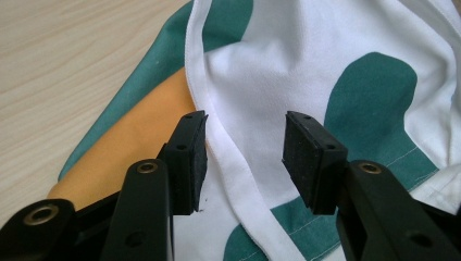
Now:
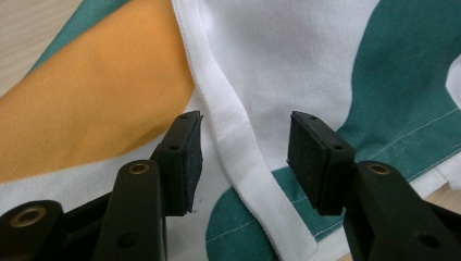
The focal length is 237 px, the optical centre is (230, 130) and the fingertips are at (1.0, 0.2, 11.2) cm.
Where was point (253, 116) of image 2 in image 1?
[253, 166]
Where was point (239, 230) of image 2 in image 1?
[248, 259]
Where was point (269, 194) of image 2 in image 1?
[269, 227]
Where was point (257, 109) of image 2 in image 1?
[255, 161]
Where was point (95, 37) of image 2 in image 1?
[135, 117]
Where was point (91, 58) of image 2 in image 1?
[134, 133]
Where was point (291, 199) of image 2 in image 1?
[288, 231]
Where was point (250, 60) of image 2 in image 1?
[247, 124]
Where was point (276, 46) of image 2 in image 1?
[266, 115]
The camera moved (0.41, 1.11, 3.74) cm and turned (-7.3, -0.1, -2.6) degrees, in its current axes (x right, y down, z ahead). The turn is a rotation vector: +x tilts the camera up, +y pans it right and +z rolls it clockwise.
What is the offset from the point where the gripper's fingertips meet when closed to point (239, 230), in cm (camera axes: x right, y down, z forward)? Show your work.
Match in image 1: (248, 259)
Lens distortion: small
Without the rotation = (248, 259) rotated by (7.3, 0.1, 2.6) degrees = (242, 223)
Disparity in y = 223 - 230 = -7 px, too small to triangulate
Depth by eye ~ 12.5 cm
Right of the camera = (x - centre x) * depth / focal length = (239 - 230) * 12.5 / 237 = 0.5 cm
Down from the camera = (y - centre y) * depth / focal length = (230 - 130) * 12.5 / 237 = 5.3 cm
From the fingertips = (right, down, depth) - fingertips = (0.5, 5.3, 12.5) - (1.0, 0.2, 11.2) = (-0.5, 5.1, 1.3) cm
Between the fingers? no
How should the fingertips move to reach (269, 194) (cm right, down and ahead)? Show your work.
Match in image 1: (269, 227)
Lens distortion: small
Without the rotation = (269, 227) rotated by (7.3, 0.1, 2.6) degrees = (264, 195)
Disparity in x = 264 - 269 = -5 px, too small to triangulate
Depth by eye ~ 13.1 cm
Right of the camera = (x - centre x) * depth / focal length = (269 - 230) * 13.1 / 237 = 2.2 cm
Down from the camera = (y - centre y) * depth / focal length = (194 - 130) * 13.1 / 237 = 3.5 cm
From the fingertips = (right, down, depth) - fingertips = (2.2, 3.5, 13.1) - (1.0, 0.2, 11.2) = (1.2, 3.3, 1.9) cm
Between the fingers? no
